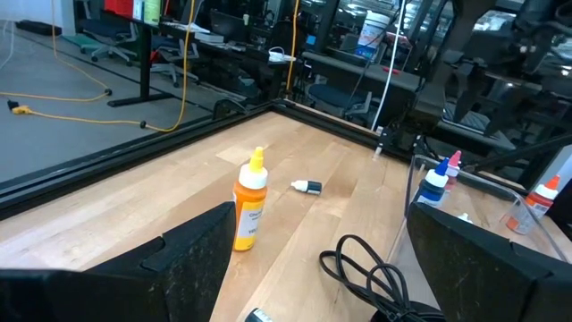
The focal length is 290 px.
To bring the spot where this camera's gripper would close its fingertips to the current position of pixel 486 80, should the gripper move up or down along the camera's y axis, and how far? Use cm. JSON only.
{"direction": "up", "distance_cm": 14.4}

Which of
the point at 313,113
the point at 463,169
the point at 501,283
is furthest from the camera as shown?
the point at 313,113

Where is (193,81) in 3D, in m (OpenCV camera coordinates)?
(-1.264, -1.094, 3.824)

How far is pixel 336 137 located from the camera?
2.547ft

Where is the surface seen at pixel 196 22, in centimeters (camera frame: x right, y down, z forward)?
(-82.7, -126.2, 256.5)

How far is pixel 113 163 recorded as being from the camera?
377 millimetres

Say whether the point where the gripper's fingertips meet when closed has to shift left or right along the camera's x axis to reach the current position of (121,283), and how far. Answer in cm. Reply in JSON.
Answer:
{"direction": "left", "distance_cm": 4.0}

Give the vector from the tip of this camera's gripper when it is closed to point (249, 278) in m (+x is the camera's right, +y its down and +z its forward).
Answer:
(-0.050, 0.098, 0.187)

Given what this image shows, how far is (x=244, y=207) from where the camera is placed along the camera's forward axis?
297 millimetres

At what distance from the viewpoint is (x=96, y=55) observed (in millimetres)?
3494

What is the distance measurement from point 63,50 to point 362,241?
4526mm

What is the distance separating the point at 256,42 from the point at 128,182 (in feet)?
7.539

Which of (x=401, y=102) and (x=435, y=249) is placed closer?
(x=435, y=249)

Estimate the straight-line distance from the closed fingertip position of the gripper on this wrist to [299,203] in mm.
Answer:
342

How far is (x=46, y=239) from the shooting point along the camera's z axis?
27.0cm

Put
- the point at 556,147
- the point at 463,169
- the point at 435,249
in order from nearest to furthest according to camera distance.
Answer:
the point at 435,249 → the point at 556,147 → the point at 463,169

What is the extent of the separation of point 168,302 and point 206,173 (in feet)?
1.304

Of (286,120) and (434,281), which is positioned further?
(286,120)

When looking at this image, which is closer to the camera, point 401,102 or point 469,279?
point 469,279

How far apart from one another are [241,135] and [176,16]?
241.3 centimetres

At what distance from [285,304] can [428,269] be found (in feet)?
0.724

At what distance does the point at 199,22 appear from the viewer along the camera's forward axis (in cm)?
256.8

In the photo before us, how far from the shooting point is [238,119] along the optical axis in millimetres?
661

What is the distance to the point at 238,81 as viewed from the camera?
358.7cm

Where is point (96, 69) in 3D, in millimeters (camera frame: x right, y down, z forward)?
(-2183, -1077, 3247)

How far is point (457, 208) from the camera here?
0.569 metres

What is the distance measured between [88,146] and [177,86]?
5.752 feet
